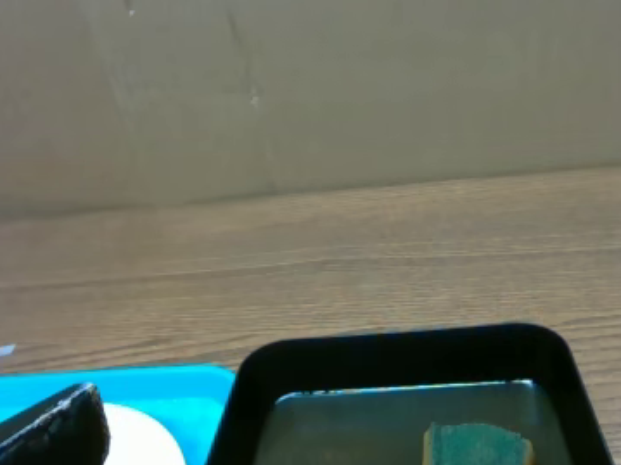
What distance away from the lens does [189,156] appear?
0.653 m

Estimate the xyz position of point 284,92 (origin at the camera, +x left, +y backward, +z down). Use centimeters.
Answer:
(2.6, -59.6, -14.9)

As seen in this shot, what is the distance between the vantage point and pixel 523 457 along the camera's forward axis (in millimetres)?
258

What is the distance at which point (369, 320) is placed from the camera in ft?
1.377

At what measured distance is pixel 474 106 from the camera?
56.9 cm

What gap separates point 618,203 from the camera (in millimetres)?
502

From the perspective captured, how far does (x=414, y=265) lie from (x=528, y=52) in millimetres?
252

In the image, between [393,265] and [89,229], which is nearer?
[393,265]

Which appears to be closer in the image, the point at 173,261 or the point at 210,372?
the point at 210,372

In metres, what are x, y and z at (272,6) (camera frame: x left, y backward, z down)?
(0.036, -0.552, -0.224)

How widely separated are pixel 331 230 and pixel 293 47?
7.52 inches

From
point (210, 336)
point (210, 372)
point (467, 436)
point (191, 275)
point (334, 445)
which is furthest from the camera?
point (191, 275)

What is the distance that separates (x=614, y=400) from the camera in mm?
308

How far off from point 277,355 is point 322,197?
1.007 feet

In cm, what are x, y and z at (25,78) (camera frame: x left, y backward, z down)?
(30.7, -63.5, -16.8)

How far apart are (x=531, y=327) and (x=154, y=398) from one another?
24.4 centimetres

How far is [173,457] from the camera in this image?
12.19 inches

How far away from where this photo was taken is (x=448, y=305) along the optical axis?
418 mm

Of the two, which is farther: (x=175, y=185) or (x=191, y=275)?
(x=175, y=185)

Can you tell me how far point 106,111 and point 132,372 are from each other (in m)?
0.352

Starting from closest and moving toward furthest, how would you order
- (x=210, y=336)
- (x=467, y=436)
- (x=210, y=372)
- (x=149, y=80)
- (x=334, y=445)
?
(x=467, y=436) → (x=334, y=445) → (x=210, y=372) → (x=210, y=336) → (x=149, y=80)

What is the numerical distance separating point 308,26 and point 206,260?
251 millimetres

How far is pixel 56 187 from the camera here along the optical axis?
0.705 metres
